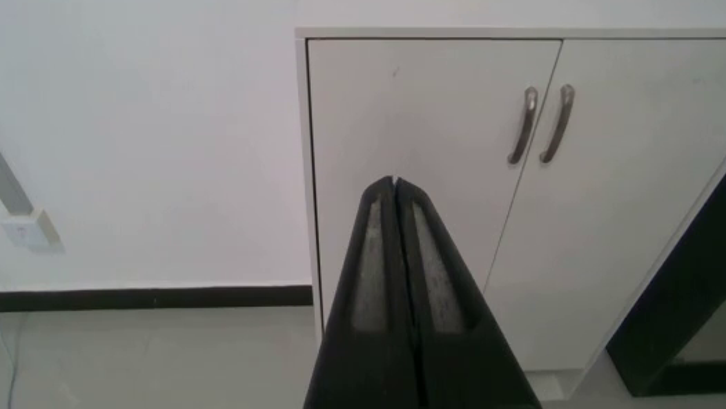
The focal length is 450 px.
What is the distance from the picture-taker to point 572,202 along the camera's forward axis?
0.513m

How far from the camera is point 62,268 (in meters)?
0.878

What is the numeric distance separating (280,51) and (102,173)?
0.371 m

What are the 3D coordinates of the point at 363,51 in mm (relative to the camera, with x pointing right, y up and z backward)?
(0, 125, -375)

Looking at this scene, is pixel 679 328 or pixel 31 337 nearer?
pixel 679 328

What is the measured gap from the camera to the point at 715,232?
65.8 centimetres

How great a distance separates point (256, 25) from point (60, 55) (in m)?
0.276

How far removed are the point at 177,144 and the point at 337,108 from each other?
0.412 metres

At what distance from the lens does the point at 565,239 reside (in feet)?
1.811

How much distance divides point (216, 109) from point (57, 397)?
631mm

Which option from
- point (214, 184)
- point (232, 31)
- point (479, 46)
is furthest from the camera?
point (214, 184)

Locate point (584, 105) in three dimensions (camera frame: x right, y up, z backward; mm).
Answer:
(209, 93, -430)

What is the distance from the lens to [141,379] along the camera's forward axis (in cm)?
85.6

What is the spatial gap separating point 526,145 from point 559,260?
0.197m

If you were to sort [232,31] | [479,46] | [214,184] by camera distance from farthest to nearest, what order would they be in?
[214,184], [232,31], [479,46]

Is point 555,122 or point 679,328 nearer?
point 555,122

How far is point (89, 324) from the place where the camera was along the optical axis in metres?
0.933

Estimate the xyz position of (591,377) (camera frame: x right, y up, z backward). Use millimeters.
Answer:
(454, -345, -895)

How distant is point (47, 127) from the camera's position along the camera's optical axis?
0.683m

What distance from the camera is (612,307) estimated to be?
2.141ft

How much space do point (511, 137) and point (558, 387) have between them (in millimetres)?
627

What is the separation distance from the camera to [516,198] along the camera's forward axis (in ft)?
1.648

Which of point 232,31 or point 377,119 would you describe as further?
point 232,31
